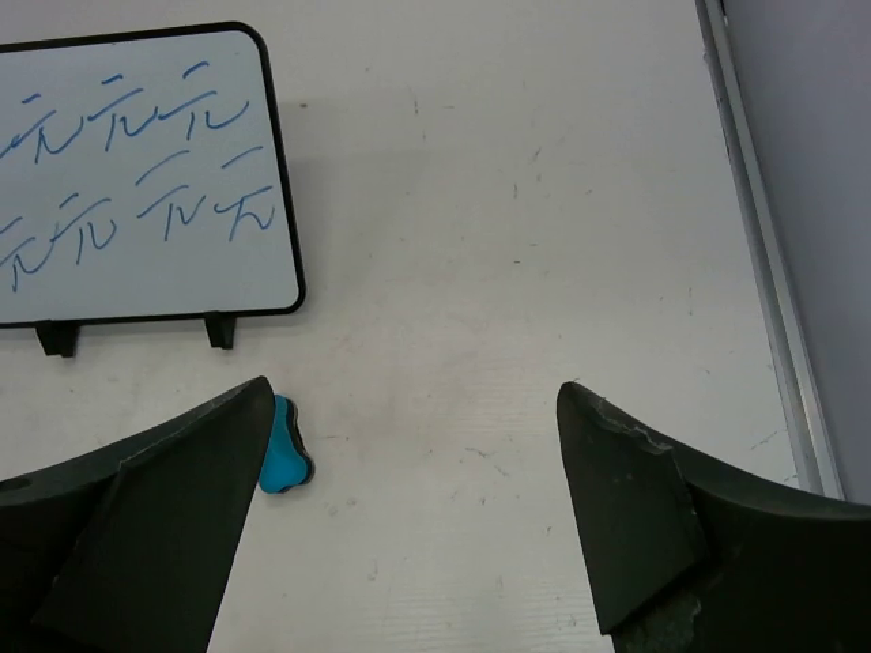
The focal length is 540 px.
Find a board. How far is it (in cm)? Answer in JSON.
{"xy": [146, 207], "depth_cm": 40.7}
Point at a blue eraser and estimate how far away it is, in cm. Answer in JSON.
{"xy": [289, 468], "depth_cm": 39.8}
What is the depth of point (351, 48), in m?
0.539
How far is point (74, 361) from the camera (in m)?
0.463
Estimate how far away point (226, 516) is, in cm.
12.1
